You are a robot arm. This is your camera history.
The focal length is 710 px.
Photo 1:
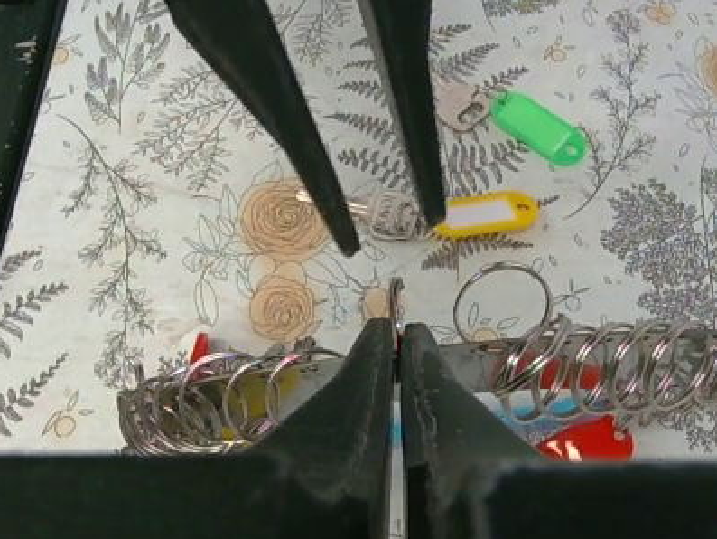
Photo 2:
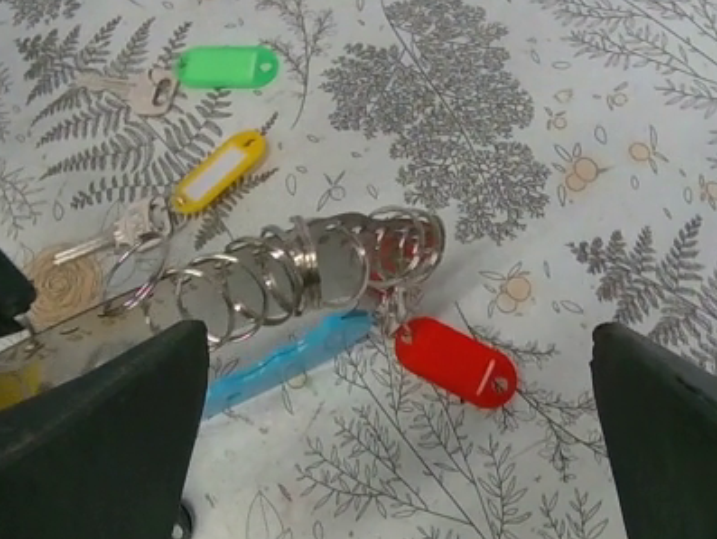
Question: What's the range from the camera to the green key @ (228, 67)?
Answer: Around 32.5cm

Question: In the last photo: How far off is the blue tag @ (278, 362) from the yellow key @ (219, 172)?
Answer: Around 8.9cm

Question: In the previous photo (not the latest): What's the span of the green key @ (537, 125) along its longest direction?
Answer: Around 4.8cm

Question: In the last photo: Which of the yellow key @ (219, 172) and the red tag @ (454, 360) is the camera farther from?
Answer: The yellow key

